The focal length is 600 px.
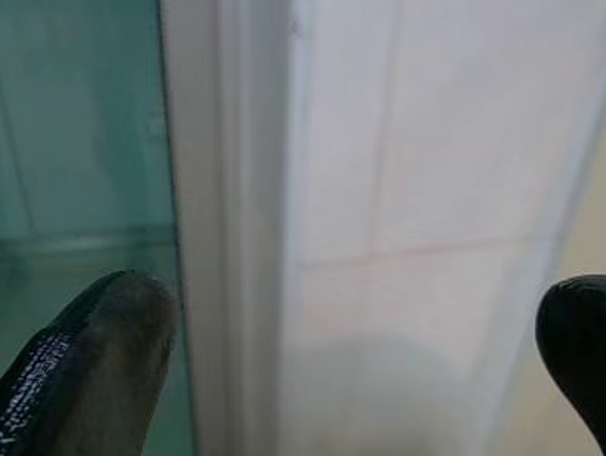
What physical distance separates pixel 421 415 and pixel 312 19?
1.311 feet

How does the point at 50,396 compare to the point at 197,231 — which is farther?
the point at 197,231

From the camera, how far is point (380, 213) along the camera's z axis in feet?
1.495

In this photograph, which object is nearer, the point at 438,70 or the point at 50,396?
the point at 50,396

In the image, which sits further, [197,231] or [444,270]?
[197,231]

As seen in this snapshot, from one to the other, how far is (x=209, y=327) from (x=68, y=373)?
622 millimetres

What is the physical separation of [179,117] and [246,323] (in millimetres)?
225

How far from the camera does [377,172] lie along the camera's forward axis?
1.434 ft

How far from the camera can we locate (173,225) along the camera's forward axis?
640mm

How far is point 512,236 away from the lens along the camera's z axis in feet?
1.629

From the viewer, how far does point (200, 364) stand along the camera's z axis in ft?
2.327

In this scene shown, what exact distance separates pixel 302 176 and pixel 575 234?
24.5cm

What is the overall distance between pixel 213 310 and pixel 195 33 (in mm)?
297

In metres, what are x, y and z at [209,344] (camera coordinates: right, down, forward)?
(-0.108, 0.134, 0.691)

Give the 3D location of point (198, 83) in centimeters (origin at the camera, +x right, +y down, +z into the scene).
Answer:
(-9.1, -12.6, 53.0)

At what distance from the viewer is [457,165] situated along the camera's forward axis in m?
0.450

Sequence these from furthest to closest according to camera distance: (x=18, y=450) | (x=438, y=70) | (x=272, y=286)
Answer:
(x=272, y=286) → (x=438, y=70) → (x=18, y=450)

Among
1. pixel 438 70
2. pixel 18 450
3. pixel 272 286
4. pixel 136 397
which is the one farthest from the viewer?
pixel 272 286

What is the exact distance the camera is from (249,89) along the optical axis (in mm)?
499

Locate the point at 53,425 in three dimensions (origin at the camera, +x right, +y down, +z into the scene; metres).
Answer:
(-0.026, 0.021, 0.063)

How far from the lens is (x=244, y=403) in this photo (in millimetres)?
717

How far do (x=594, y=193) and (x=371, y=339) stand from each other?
218mm

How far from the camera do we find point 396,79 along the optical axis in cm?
40.7
